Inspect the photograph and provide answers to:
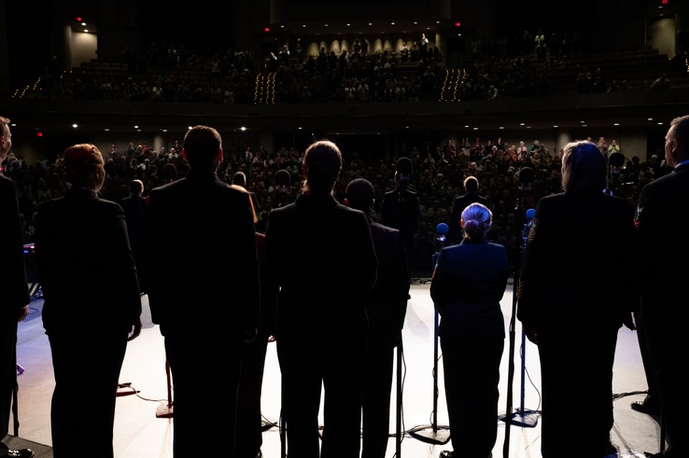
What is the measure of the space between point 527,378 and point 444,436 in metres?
1.41

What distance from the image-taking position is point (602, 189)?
2605 millimetres

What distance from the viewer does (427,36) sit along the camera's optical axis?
24902 millimetres

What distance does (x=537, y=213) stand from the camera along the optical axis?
2.63 meters

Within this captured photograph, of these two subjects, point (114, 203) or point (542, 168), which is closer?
point (114, 203)

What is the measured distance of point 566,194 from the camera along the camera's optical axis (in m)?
2.61

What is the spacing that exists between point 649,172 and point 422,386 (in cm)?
1122

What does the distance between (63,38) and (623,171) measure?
20.5 meters

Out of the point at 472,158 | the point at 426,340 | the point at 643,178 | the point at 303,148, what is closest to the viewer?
the point at 426,340

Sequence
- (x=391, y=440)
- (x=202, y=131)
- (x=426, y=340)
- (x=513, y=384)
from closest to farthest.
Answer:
1. (x=202, y=131)
2. (x=391, y=440)
3. (x=513, y=384)
4. (x=426, y=340)

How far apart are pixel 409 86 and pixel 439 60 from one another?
335 cm

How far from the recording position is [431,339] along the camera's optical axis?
5990 millimetres

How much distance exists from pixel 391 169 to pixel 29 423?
12261 millimetres

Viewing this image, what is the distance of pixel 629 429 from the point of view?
3775 millimetres

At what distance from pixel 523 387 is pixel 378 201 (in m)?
9.64

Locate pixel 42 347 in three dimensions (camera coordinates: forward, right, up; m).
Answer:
(5.61, -2.93, -1.15)

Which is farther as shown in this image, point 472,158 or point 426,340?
point 472,158

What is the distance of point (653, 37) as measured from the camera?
868 inches

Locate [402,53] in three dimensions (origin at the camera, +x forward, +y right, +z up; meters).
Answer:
(21.90, 2.18, 6.59)

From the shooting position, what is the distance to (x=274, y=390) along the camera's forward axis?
14.7ft

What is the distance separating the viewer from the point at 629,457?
339cm

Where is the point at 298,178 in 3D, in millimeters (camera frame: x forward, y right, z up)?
(14854, -1181, 1288)

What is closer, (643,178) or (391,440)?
(391,440)
